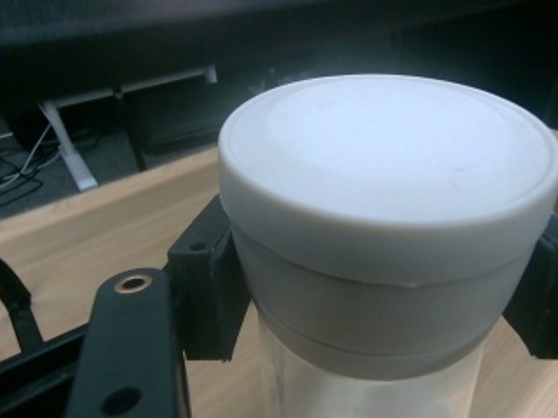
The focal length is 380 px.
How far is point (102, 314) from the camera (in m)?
0.06
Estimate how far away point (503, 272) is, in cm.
6.5
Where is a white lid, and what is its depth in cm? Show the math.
Position in the image: (391, 171)
Endpoints: (219, 164), (555, 193)
Span in pixels = sqrt((555 - 219)^2 + (193 - 164)^2) = 337 px
Real span ≈ 5.7 cm
Distance = focal length * real span / span in pixels = 380 * 5.7 / 337 = 6.4 cm
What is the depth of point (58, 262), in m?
0.31
